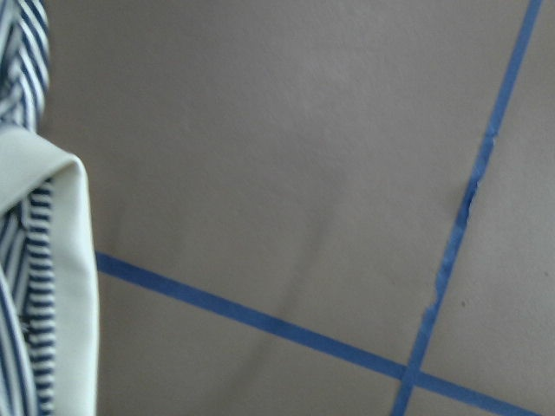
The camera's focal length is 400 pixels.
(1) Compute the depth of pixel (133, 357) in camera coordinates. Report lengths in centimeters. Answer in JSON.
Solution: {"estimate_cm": 22.6}
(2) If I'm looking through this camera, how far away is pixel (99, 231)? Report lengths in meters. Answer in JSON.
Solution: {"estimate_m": 0.224}
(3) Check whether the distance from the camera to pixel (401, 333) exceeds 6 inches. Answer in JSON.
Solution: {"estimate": true}
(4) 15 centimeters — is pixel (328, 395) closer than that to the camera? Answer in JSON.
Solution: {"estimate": false}
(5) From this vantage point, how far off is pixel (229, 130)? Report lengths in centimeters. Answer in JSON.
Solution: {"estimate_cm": 24.4}
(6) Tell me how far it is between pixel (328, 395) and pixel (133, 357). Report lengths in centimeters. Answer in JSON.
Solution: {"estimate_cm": 12.0}
